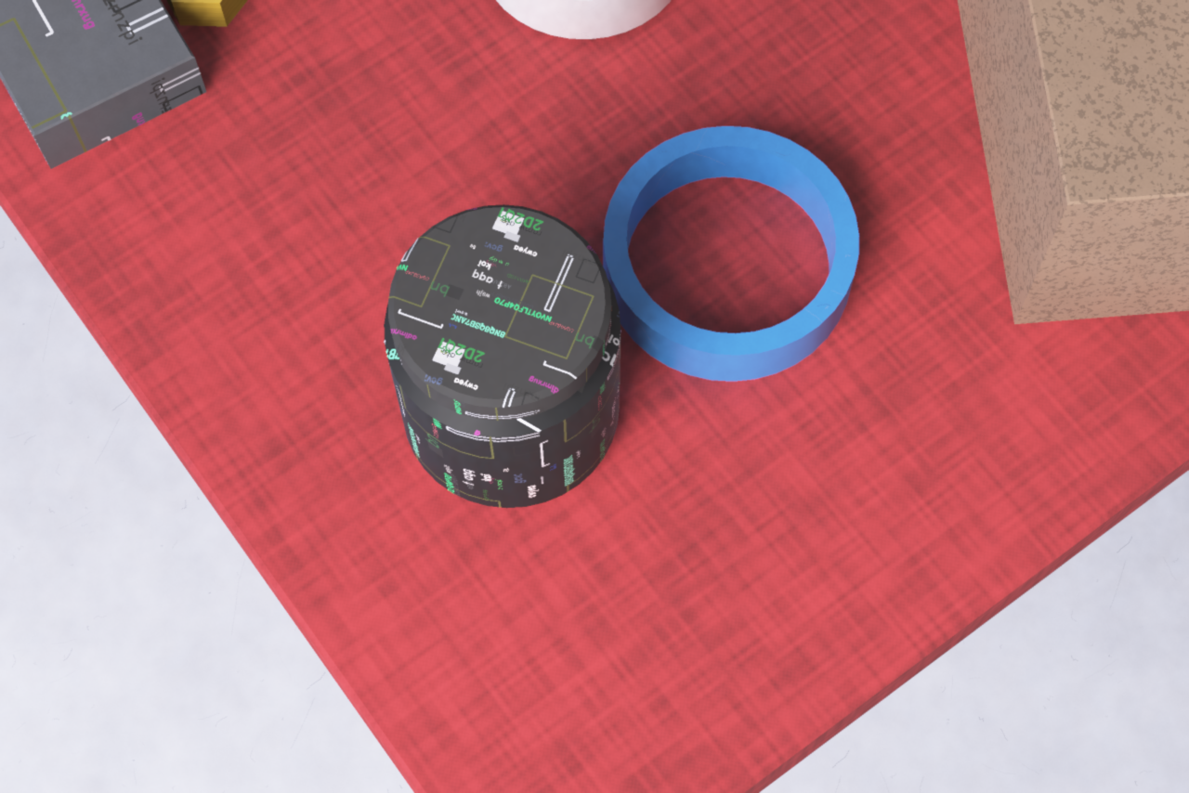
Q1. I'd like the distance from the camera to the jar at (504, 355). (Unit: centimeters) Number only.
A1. 65.9

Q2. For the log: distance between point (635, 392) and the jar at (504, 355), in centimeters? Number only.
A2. 10.8

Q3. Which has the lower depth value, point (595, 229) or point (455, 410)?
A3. point (455, 410)

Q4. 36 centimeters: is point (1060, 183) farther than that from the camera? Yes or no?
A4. Yes.

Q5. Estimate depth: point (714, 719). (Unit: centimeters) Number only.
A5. 71.1

